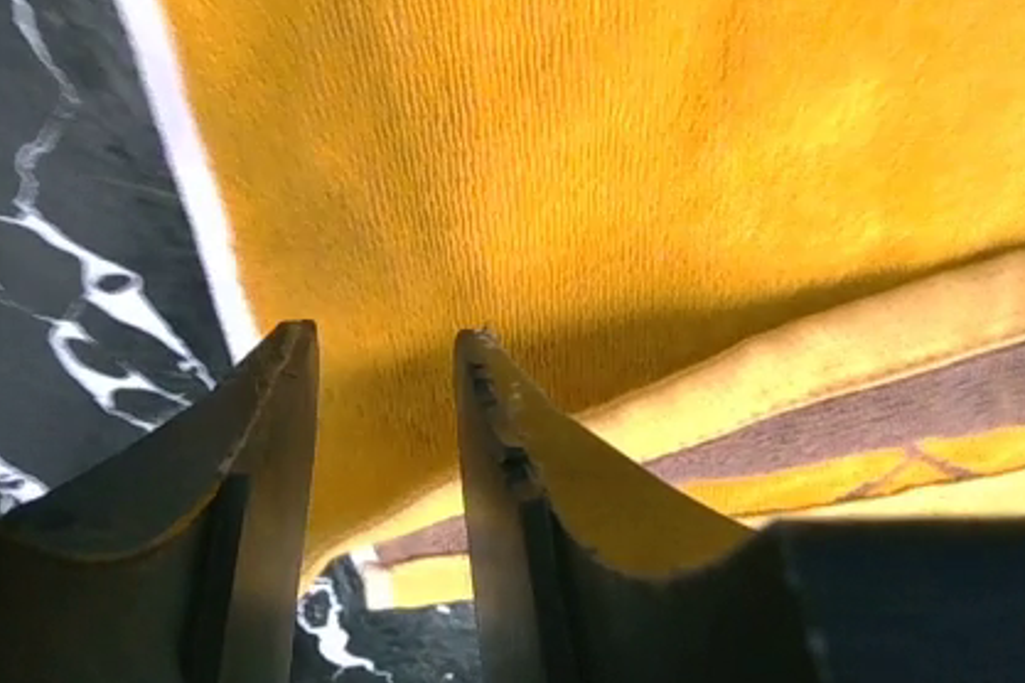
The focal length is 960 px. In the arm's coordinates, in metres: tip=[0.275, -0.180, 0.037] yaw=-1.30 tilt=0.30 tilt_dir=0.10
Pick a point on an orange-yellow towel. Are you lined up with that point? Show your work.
Orange-yellow towel: at (625, 1)
Where the gripper would land: (379, 266)
Gap right in the picture ~ 0.035 m
Gap up in the picture ~ 0.049 m
Picture right, in the arm's axes = (cos(yaw), sin(yaw)) = (cos(-1.30), sin(-1.30)) = (0.267, -0.964)
Picture up, in the arm's axes = (-sin(yaw), cos(yaw)) = (0.964, 0.267)
Move = gap right * picture right + gap up * picture up = 0.035 * (0.267, -0.964) + 0.049 * (0.964, 0.267) = (0.057, -0.021) m
New position = tip + move = (0.275, -0.180) + (0.057, -0.021) = (0.332, -0.201) m
Distance to move = sqrt(0.057**2 + (-0.021)**2) = 0.061 m
Lined up (within 0.02 m)? 0.061 >= 0.02, so no
